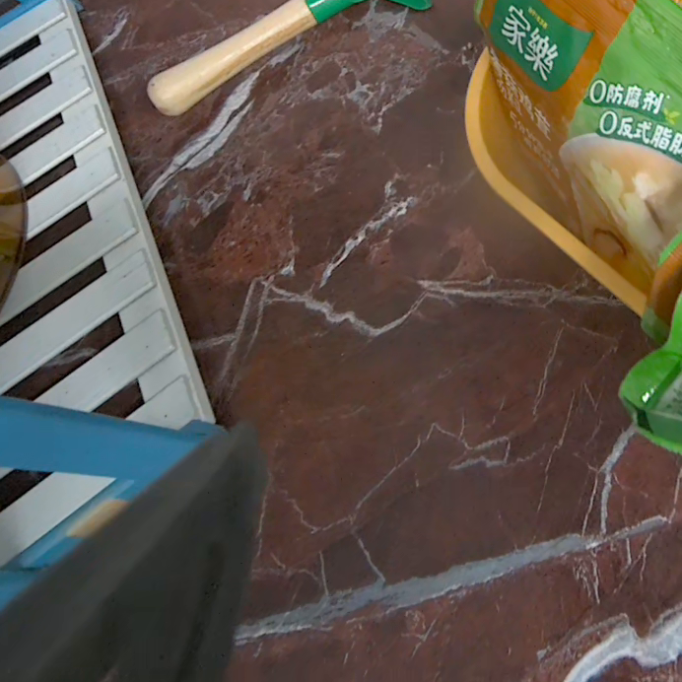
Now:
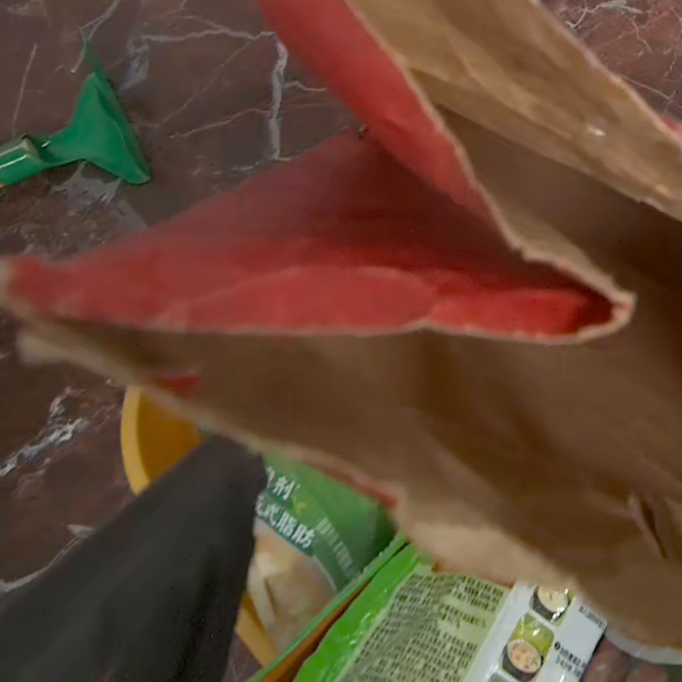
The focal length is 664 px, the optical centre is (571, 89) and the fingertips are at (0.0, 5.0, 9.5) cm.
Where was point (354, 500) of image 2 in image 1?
out of view
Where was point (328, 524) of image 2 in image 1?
out of view
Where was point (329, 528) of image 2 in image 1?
out of view
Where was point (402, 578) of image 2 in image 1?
out of view
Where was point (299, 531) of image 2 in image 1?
[676, 142]
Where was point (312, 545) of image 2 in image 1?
out of view
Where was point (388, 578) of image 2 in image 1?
out of view
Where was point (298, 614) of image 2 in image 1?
out of view
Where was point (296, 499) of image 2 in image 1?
[667, 110]
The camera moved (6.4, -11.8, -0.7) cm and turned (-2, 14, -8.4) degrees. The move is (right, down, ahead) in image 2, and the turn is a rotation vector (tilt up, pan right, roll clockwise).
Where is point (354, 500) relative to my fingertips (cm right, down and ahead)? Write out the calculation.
In image 1: out of view, so can't triangulate
Estimated depth ≈ 19.7 cm
Right of the camera ≈ -6.4 cm
Down from the camera ≈ 11.4 cm
From the fingertips = (right, down, depth) - fingertips = (-6.4, 11.4, 19.7) - (0.0, 5.0, 9.5) = (-6.4, 6.4, 10.2) cm
Is that point where the fingertips would close? no
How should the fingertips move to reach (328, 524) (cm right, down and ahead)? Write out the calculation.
In image 1: out of view, so can't triangulate
Estimated depth ≈ 20.0 cm
Right of the camera ≈ -7.3 cm
Down from the camera ≈ 12.3 cm
From the fingertips = (right, down, depth) - fingertips = (-7.3, 12.3, 20.0) - (0.0, 5.0, 9.5) = (-7.3, 7.3, 10.5) cm
Is that point where the fingertips would close? no
